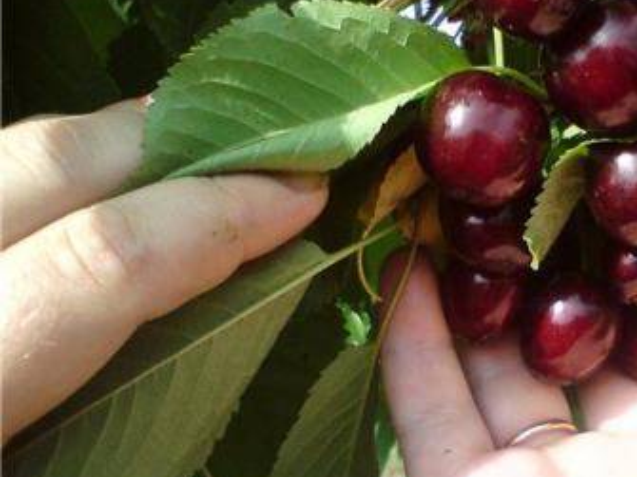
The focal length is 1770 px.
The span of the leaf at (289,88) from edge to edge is 32 mm.
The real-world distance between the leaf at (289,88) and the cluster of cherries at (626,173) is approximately 66 mm.
